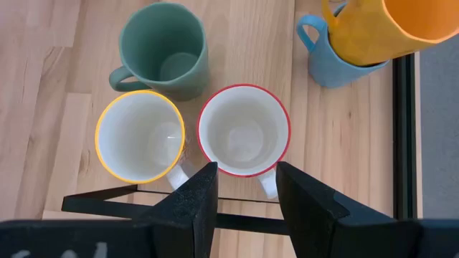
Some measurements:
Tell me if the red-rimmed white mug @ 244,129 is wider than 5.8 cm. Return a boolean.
True

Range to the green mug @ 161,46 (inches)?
About 12.1 in

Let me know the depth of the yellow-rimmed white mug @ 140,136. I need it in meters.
About 0.276 m

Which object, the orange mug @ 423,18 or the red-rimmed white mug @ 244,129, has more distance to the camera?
The red-rimmed white mug

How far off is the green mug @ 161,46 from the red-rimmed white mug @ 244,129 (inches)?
About 6.1 in

